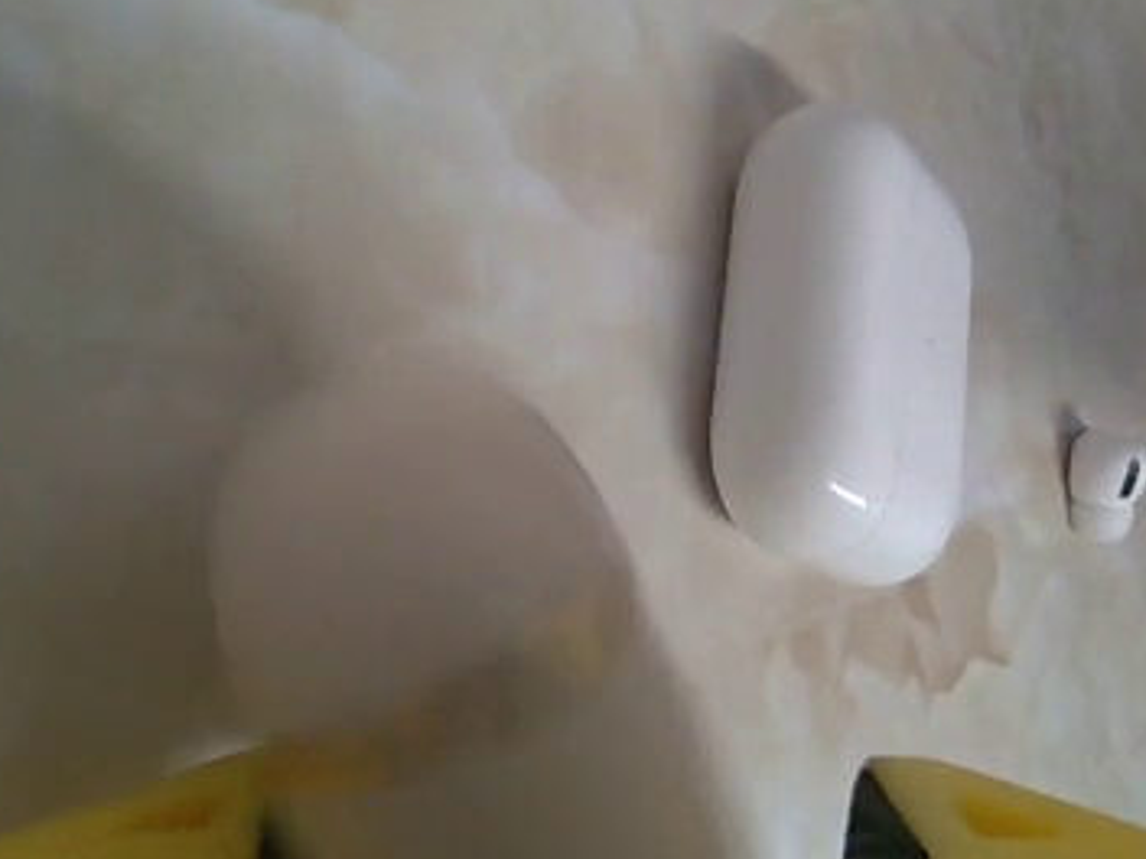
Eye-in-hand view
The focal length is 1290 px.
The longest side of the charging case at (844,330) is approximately 5.9 centimeters.
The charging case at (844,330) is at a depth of 15.2 centimeters.
